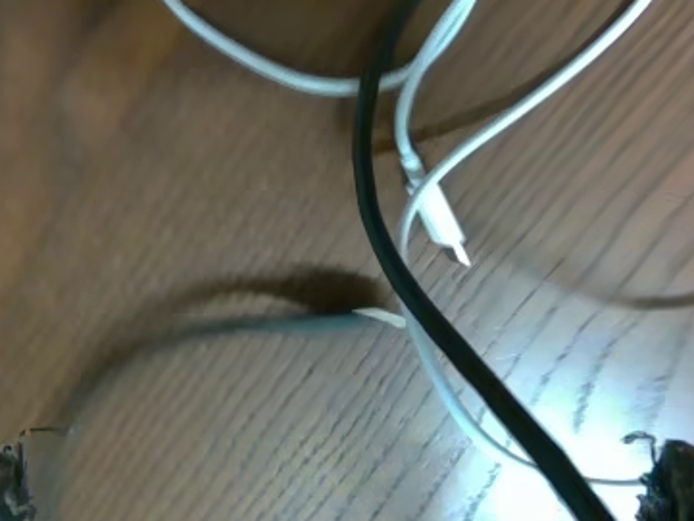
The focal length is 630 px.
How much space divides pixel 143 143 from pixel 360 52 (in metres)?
0.064

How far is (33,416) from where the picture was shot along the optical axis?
0.627 feet

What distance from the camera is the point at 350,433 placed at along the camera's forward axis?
0.187 metres

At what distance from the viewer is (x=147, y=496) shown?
19.5cm

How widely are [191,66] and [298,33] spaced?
0.098 ft

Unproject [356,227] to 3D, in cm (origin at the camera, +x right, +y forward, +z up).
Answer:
(0.2, 17.3, 0.9)

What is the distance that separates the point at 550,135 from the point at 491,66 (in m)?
0.024

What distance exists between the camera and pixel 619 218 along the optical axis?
16.9 cm

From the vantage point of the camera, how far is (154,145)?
171 millimetres

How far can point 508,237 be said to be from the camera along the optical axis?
172 mm

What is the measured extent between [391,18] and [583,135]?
5.8 cm

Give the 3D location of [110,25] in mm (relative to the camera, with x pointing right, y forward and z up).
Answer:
(-63, 165, 62)

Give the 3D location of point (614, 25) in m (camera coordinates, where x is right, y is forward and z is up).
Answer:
(0.065, 0.157, 0.057)

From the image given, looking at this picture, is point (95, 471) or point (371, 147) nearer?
point (371, 147)

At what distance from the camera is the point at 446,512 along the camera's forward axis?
0.625ft

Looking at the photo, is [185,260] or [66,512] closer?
[185,260]

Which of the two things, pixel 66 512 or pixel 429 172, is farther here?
pixel 66 512

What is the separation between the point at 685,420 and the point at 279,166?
136 mm

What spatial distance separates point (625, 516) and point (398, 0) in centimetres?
16.1

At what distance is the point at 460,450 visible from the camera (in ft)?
0.610

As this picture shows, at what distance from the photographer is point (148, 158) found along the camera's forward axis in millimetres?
172
